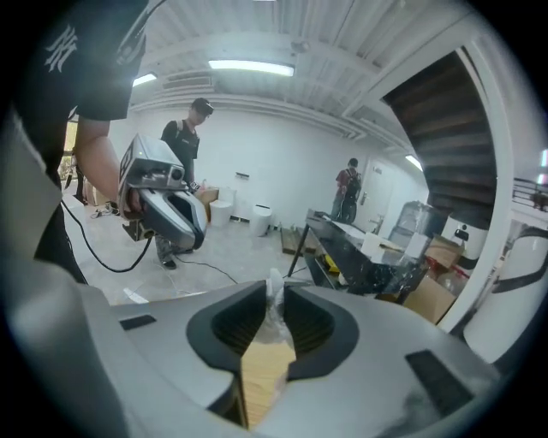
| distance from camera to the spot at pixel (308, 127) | 246 cm |
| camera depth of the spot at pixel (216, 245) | 181 cm |
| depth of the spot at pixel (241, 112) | 242 cm |
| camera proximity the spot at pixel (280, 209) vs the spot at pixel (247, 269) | the spot at pixel (247, 269) |
